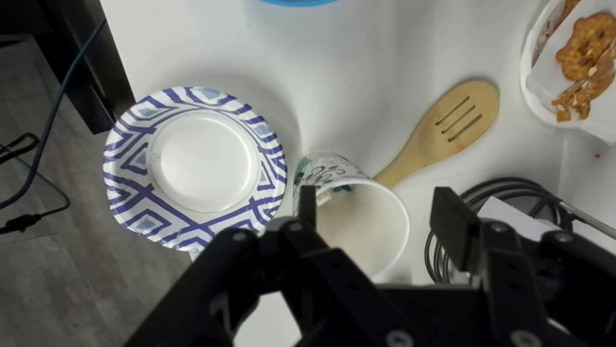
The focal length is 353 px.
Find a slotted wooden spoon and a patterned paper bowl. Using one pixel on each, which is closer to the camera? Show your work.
Slotted wooden spoon: at (431, 137), depth ≈ 36.5 cm
Patterned paper bowl: at (205, 162), depth ≈ 33.0 cm
Compare the depths: 33.0 < 36.5
Closer: patterned paper bowl
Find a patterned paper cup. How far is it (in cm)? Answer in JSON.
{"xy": [358, 221], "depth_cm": 33.4}
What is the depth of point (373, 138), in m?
0.359
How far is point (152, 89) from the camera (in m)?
0.312
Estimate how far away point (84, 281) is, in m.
1.408
